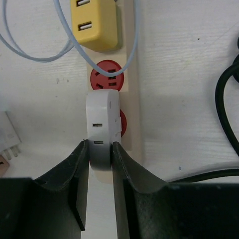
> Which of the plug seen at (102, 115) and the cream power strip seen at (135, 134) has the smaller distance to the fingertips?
the plug
